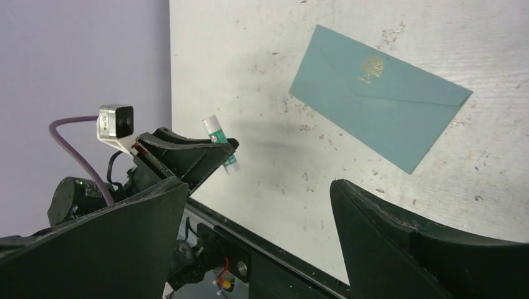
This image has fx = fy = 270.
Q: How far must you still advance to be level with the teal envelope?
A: 6.7 inches
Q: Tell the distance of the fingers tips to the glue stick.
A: 8.6 inches
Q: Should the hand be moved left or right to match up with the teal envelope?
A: Right
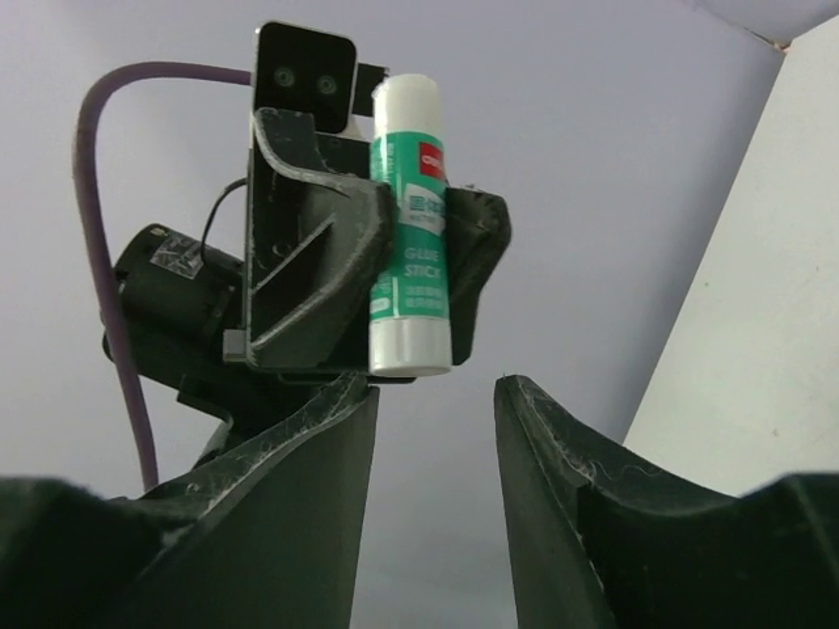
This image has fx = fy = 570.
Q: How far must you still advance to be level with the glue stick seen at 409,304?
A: 0.3 inches
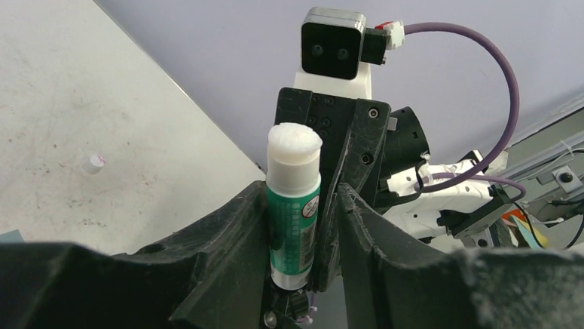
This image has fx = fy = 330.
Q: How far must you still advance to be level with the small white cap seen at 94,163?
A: 7.2 inches
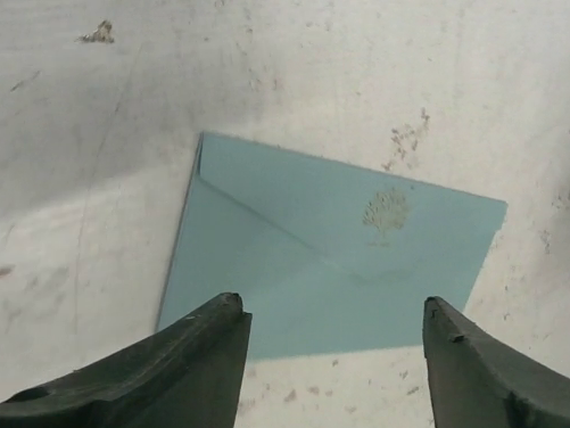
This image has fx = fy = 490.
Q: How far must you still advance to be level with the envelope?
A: 3.3 inches
